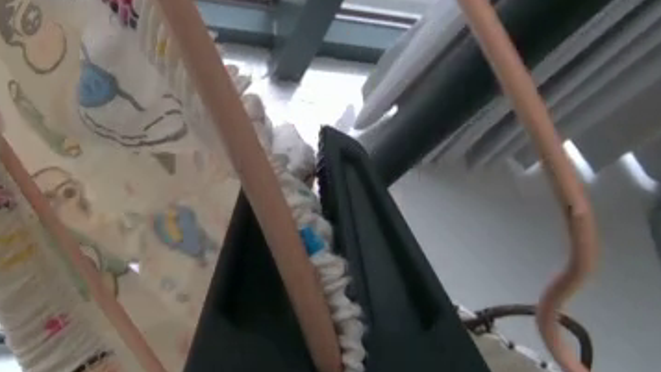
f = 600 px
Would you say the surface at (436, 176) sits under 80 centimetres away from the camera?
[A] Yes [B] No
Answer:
B
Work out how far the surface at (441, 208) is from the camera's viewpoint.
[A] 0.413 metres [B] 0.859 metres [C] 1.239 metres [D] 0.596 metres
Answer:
C
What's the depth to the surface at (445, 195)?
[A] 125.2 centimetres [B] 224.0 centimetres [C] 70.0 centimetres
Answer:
A
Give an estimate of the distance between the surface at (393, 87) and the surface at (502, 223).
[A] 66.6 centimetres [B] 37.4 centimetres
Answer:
B
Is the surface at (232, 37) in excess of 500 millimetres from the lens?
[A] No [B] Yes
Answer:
B
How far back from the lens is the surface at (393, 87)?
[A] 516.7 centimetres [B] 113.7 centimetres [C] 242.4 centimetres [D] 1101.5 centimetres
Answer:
B
